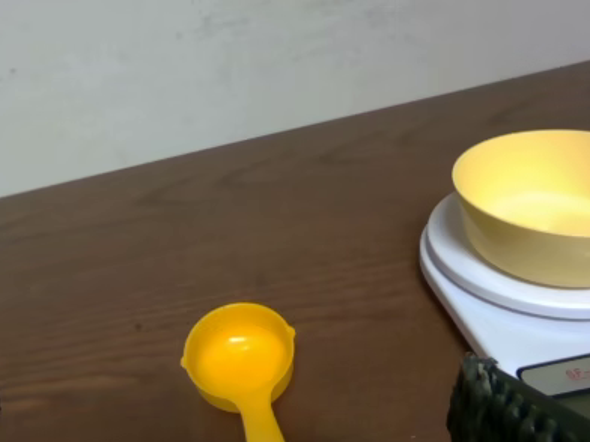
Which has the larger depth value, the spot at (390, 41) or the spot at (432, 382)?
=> The spot at (390, 41).
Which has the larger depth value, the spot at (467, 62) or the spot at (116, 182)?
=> The spot at (467, 62).
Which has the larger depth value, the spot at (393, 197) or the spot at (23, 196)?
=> The spot at (23, 196).
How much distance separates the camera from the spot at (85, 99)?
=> Roughly 536mm from the viewpoint.
